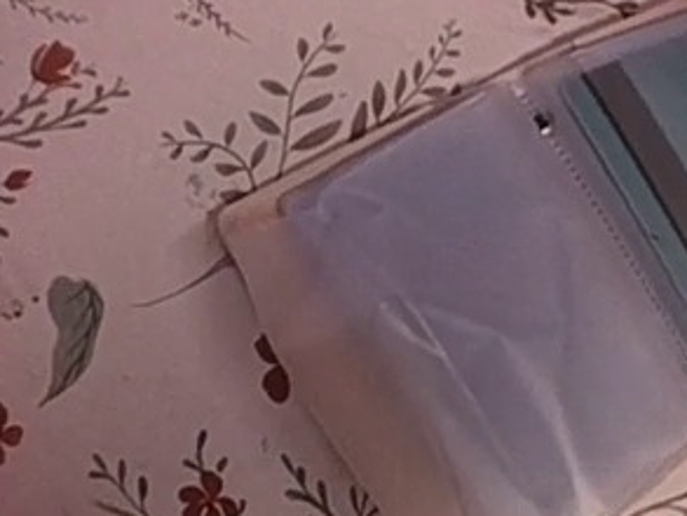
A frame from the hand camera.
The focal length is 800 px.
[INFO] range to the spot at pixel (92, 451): 16 centimetres
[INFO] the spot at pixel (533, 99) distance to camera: 19 centimetres
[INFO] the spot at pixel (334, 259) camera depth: 17 centimetres
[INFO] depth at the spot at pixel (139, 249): 18 centimetres
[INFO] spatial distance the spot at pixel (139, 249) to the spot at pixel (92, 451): 5 centimetres
